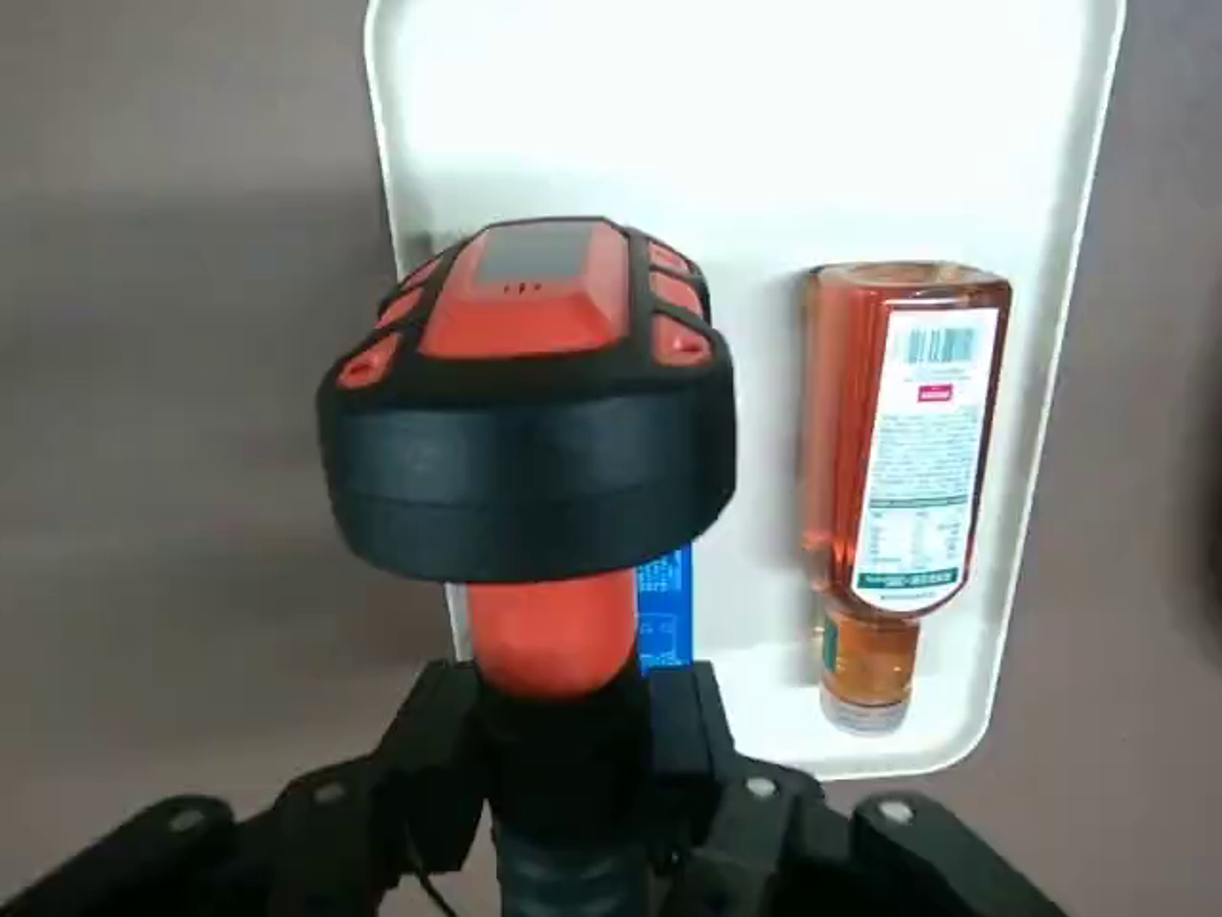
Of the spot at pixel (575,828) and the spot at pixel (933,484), the spot at pixel (575,828) is higher.
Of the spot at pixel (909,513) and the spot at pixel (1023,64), the spot at pixel (909,513) is higher.
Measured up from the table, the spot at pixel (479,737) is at 20.5 centimetres.
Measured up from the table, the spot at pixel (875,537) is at 6.0 centimetres.
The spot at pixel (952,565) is 6.1 centimetres above the table.
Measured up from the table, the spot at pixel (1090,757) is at 0.0 centimetres.
